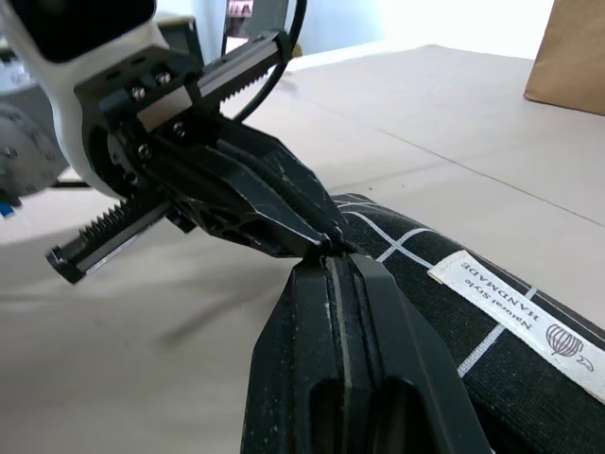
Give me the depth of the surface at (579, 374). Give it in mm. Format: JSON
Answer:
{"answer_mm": 105}
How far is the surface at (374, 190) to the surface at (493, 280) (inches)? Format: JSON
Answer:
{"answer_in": 7.0}
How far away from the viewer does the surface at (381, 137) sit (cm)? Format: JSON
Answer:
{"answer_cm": 39.2}
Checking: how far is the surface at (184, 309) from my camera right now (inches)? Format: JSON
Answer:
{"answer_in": 7.9}
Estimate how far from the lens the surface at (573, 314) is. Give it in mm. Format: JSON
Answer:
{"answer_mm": 121}
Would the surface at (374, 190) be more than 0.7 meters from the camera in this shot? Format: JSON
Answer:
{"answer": false}
